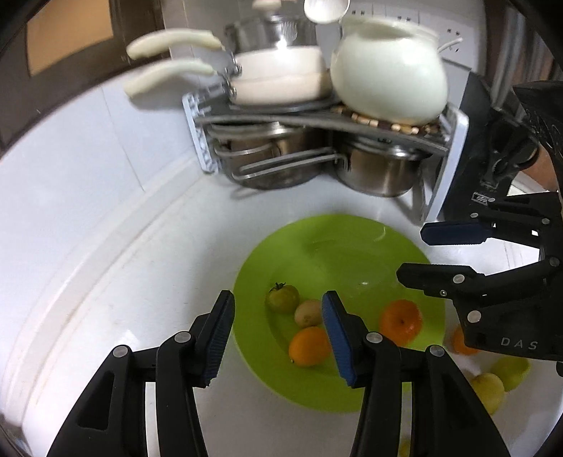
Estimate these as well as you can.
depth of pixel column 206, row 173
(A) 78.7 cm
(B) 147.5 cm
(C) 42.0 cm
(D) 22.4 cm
(C) 42.0 cm

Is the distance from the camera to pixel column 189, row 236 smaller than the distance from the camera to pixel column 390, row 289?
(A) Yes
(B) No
(B) No

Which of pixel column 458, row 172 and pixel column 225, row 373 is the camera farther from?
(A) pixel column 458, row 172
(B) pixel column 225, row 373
(A) pixel column 458, row 172

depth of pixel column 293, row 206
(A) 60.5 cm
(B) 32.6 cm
(B) 32.6 cm

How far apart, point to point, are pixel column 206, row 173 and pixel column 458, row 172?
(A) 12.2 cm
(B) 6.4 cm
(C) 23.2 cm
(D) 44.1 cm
(D) 44.1 cm

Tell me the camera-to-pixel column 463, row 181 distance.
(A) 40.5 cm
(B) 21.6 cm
(B) 21.6 cm

